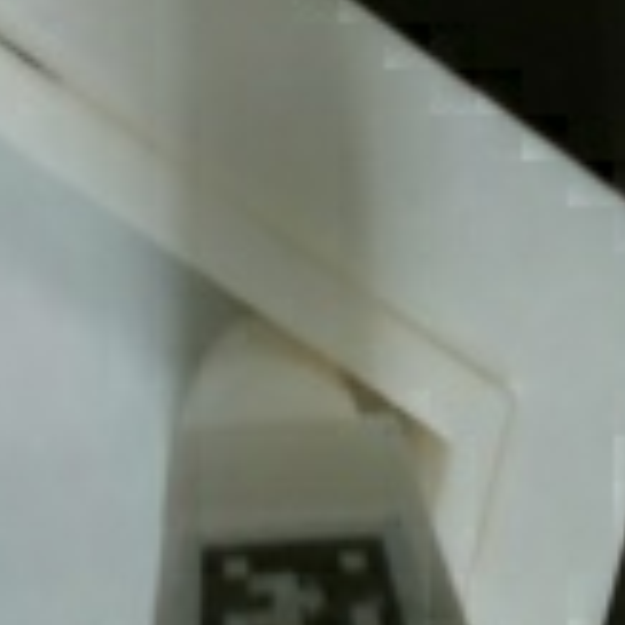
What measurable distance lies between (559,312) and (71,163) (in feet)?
0.23

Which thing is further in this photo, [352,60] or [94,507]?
[94,507]

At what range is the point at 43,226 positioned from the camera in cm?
14.6

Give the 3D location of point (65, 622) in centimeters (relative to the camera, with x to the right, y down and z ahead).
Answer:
(-4.2, 3.0, 15.4)

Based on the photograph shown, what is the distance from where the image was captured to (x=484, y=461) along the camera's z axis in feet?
0.44

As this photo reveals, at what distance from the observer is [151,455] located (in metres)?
0.15

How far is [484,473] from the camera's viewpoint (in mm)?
135

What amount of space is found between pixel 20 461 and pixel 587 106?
0.337 ft

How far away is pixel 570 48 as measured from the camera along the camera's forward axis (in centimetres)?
15.8

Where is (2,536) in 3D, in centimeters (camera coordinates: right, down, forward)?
(-5.2, 2.1, 15.0)

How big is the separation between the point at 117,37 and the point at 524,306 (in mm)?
62

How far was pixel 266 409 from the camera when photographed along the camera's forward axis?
134mm

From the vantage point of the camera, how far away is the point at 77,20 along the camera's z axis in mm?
120

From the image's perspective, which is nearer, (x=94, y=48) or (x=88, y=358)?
(x=94, y=48)

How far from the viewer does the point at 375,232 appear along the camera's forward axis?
129 mm

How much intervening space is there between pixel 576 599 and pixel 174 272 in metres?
0.07

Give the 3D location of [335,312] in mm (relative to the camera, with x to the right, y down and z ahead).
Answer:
(3, 0, 130)

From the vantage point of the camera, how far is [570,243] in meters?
0.13

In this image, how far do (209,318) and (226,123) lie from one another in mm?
32

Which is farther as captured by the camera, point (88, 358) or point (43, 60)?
point (88, 358)

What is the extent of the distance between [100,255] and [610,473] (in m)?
0.08
